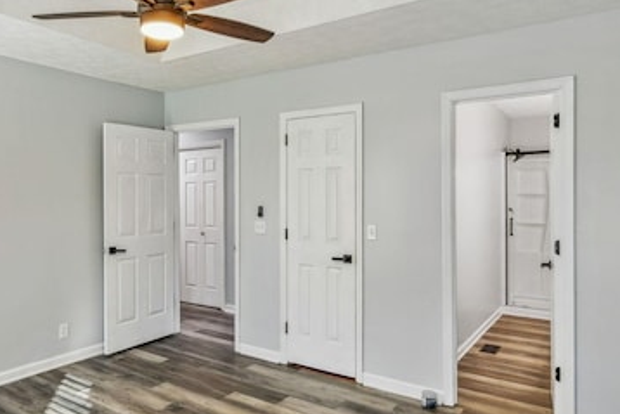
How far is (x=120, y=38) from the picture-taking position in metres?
3.47

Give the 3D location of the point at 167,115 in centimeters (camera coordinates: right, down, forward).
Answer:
(-149, -95, 495)

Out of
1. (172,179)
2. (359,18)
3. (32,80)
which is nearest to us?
(359,18)

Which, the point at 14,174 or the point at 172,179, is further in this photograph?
the point at 172,179

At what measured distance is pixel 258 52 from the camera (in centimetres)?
368

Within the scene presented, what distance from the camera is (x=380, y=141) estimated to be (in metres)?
3.84

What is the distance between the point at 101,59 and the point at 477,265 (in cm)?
411

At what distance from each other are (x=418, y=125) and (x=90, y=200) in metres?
2.84

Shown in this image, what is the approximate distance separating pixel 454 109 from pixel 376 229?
3.31 ft

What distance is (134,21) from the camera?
356 cm

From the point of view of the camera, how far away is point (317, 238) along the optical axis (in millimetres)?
4150

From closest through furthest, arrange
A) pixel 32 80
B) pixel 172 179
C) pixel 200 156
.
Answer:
pixel 32 80
pixel 172 179
pixel 200 156

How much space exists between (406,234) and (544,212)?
3.46 m

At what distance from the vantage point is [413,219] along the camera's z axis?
3.73 metres

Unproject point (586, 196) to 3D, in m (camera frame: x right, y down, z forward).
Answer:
(1.60, -0.06, 3.19)

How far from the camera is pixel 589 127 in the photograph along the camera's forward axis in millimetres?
3183

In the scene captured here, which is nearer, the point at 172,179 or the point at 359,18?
the point at 359,18

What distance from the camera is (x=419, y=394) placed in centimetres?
366

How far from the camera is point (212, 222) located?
6.35m

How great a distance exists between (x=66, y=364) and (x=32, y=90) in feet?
7.60

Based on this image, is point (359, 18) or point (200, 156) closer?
point (359, 18)

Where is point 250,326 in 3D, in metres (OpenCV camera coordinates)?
(-0.57, 1.10, 4.49)

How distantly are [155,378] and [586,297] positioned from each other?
120 inches
